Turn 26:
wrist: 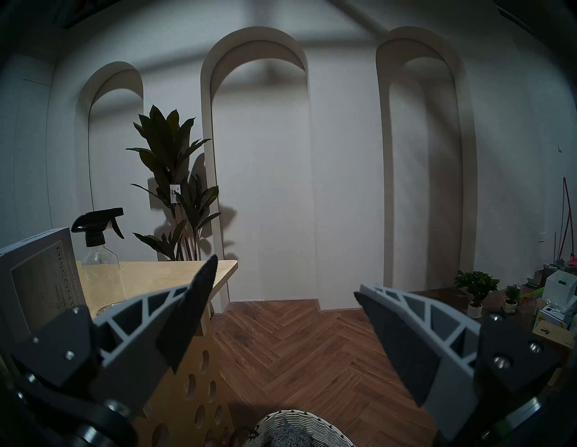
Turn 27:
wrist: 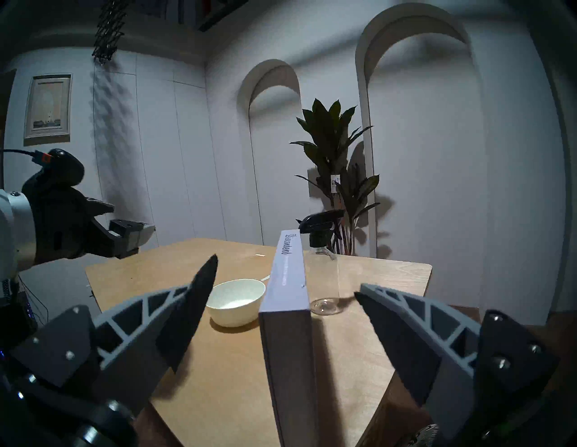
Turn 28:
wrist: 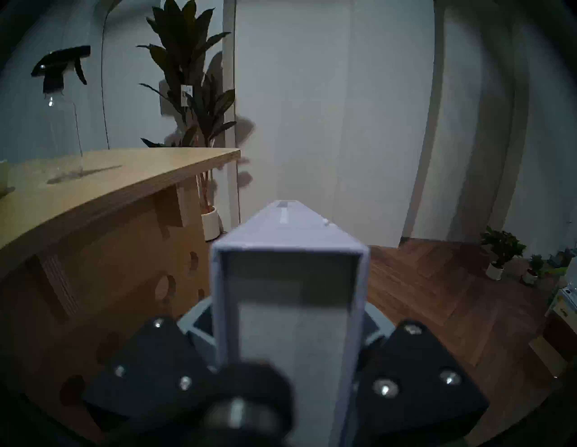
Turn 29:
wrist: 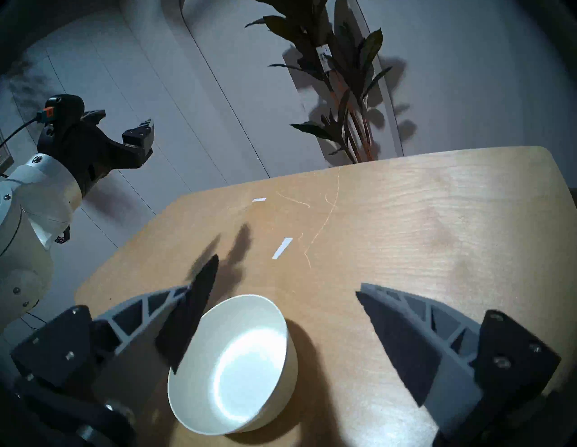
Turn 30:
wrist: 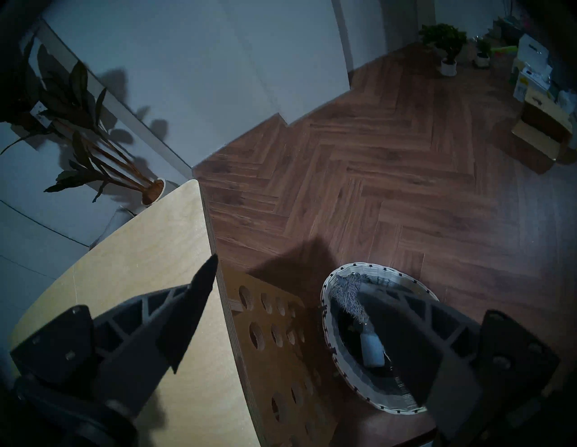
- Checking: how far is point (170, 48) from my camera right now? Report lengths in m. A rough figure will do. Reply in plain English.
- From the lens, point (170, 48) is about 1.0 metres away.
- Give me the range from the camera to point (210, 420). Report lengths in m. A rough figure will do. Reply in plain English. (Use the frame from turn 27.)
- Measured from the camera, point (210, 420) is 0.2 metres away.
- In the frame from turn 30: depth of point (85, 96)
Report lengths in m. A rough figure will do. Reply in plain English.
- The camera depth at point (85, 96) is 0.8 metres.
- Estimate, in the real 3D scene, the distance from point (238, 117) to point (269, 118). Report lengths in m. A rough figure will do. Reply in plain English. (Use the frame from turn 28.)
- A string stretched from point (238, 117) to point (269, 118) would measure 0.2 metres.
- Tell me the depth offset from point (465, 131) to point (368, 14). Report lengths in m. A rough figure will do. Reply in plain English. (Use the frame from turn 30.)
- The extra depth of point (368, 14) over point (465, 131) is 0.2 metres.
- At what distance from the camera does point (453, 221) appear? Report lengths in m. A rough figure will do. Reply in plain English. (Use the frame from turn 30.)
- Looking through the camera, point (453, 221) is about 0.9 metres away.
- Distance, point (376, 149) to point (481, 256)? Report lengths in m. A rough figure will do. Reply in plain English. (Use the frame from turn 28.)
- The distance of point (376, 149) from point (481, 256) is about 1.2 metres.
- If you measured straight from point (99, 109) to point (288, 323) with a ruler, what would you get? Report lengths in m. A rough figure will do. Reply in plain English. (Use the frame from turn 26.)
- Point (288, 323) lies at a distance from point (99, 109) of about 2.6 metres.
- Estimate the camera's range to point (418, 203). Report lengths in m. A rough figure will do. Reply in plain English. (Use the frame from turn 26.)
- The z-distance from the camera to point (418, 203) is 1.7 metres.
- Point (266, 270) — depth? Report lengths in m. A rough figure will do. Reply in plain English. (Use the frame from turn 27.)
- In camera coordinates, point (266, 270) has a depth of 0.6 metres.
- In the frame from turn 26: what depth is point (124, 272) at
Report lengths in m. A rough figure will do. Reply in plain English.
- Measured from the camera, point (124, 272) is 0.6 metres away.
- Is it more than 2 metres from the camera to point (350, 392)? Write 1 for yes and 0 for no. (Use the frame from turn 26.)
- 0
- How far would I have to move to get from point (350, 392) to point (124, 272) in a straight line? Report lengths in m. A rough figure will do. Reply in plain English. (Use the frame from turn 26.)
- The distance from point (350, 392) to point (124, 272) is 1.1 metres.
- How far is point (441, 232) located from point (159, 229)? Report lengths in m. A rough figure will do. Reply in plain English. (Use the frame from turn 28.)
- The Euclidean distance from point (441, 232) to point (159, 229) measures 2.0 metres.
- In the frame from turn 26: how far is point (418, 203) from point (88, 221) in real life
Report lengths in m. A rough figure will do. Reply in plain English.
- The 3D distance between point (88, 221) and point (418, 203) comes to 2.0 metres.
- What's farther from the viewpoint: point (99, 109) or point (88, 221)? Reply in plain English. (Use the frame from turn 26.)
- In terms of distance to the camera, between point (99, 109) and point (88, 221) the larger belongs to point (99, 109).
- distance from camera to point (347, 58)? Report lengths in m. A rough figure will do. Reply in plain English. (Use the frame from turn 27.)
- Point (347, 58) lies at roughly 1.5 metres from the camera.
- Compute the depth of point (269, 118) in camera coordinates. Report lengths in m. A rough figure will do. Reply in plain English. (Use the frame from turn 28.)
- Point (269, 118) has a depth from the camera of 1.6 metres.
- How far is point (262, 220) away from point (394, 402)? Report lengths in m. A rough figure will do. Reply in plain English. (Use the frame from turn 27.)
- From point (262, 220) to point (394, 402) it is 2.0 metres.
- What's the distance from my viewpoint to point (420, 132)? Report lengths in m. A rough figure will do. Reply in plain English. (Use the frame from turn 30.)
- The camera sees point (420, 132) at a depth of 1.1 metres.
